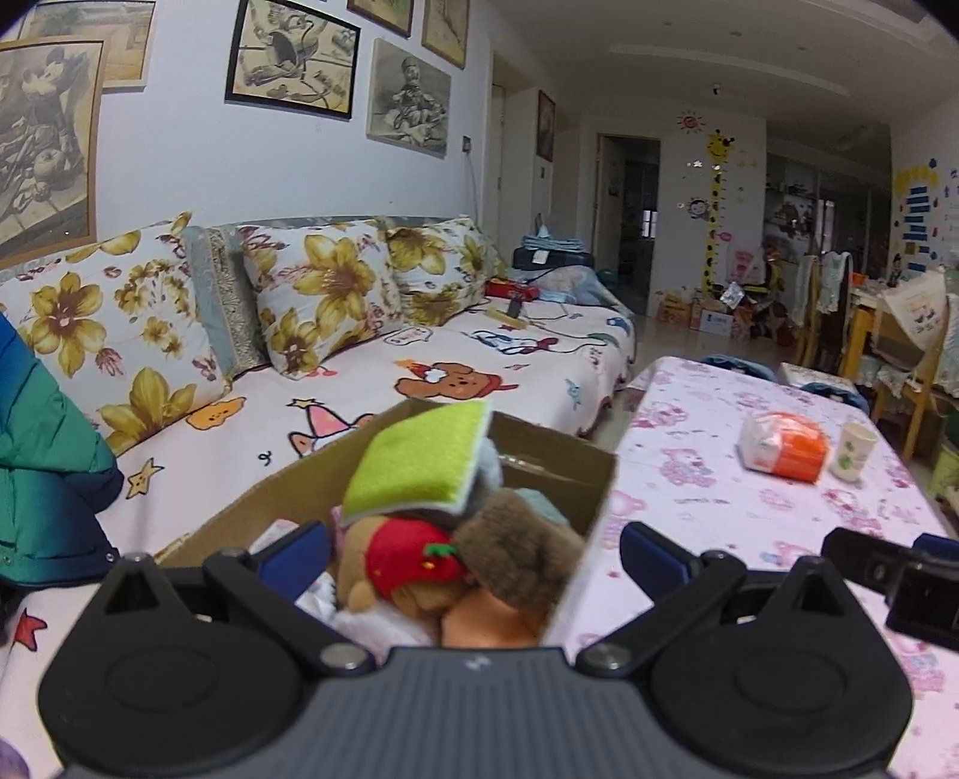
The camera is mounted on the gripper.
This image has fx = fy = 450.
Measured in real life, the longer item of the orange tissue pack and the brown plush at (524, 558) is the orange tissue pack.
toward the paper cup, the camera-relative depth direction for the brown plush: farther
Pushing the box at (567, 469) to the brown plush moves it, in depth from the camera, closer
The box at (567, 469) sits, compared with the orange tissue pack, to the left in the photo.
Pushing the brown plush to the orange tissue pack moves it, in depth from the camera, farther
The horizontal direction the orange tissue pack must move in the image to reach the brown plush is left.
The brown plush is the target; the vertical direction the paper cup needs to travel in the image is down.
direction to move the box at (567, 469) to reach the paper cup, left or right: right
